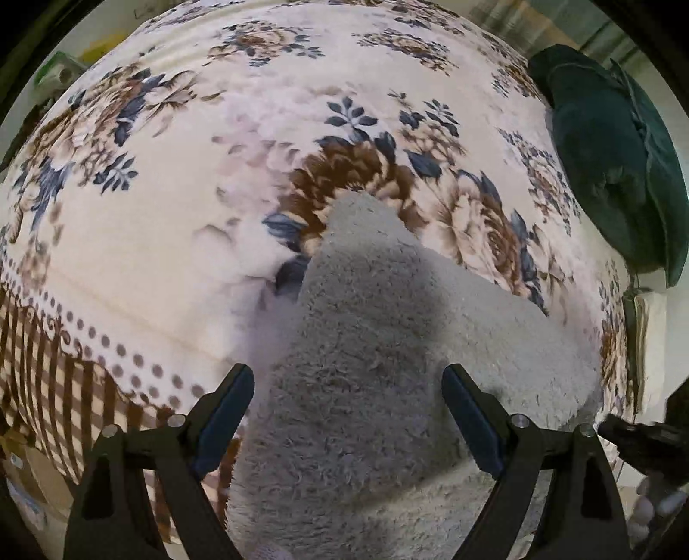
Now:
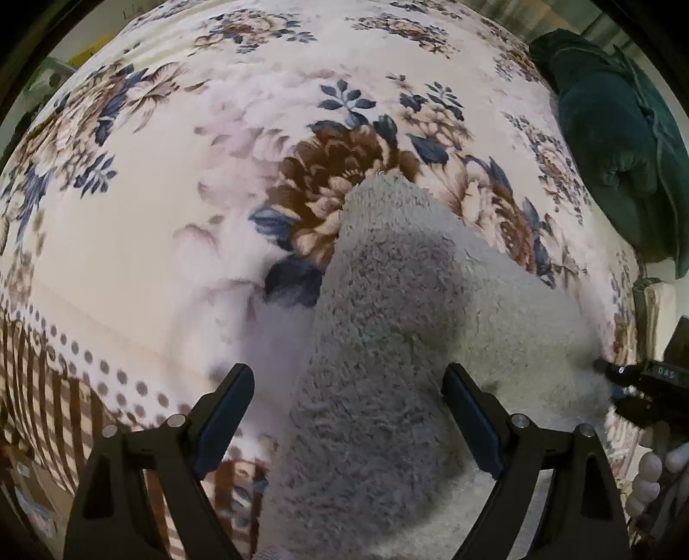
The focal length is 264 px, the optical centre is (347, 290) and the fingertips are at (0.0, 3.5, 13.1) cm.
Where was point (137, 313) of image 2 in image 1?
[156, 302]
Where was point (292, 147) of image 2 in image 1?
[301, 160]
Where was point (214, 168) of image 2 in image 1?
[230, 174]
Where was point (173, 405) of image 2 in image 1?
[187, 387]
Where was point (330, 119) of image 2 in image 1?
[335, 135]
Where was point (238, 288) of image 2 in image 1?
[252, 283]
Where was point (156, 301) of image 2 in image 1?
[175, 291]
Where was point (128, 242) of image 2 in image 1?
[149, 237]
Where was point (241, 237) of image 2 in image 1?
[255, 238]
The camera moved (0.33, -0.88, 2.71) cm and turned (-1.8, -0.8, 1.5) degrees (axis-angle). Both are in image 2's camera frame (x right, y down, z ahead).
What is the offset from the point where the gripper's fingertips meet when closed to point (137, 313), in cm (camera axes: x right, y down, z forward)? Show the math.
Same point in image 1: (156, 302)
Lens distortion: too large to triangulate
Depth ≈ 14.9 cm
Right of the camera ≈ -15.5 cm
Down from the camera ≈ 1.7 cm
From the fingertips = (right, down, depth) − fingertips = (-15.5, 1.7, 14.9) − (0.0, 3.5, 13.1) = (-15.5, -1.8, 1.8) cm
Would closing now pinch that exact spot? no
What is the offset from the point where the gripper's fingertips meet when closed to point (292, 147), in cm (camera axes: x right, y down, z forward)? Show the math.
Same point in image 1: (301, 160)
Lens distortion: too large to triangulate
Depth ≈ 20.4 cm
Right of the camera ≈ -4.8 cm
Down from the camera ≈ -12.6 cm
From the fingertips = (right, down, depth) − fingertips = (-4.8, -12.6, 20.4) − (0.0, 3.5, 13.1) = (-4.8, -16.1, 7.3) cm
Would closing now pinch that exact spot? no
